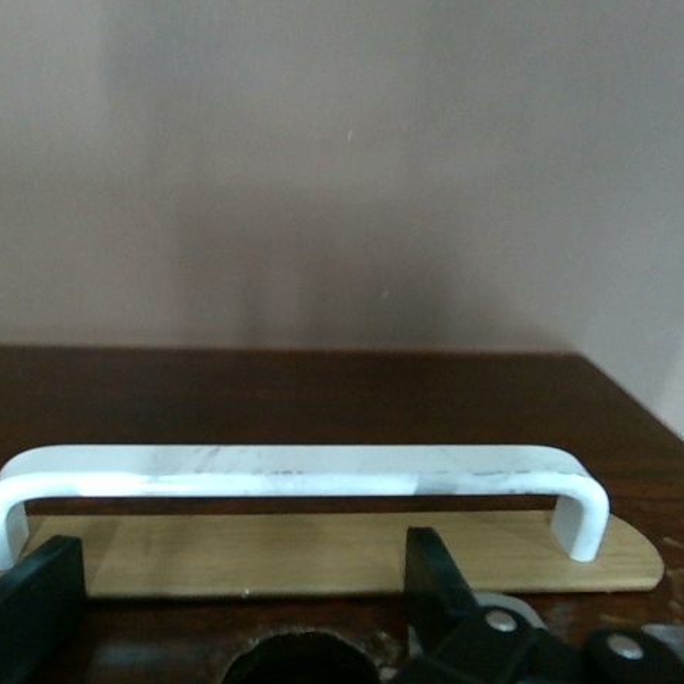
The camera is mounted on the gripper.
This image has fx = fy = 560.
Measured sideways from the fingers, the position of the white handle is 4 cm left.
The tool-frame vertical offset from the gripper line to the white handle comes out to 3 cm up.
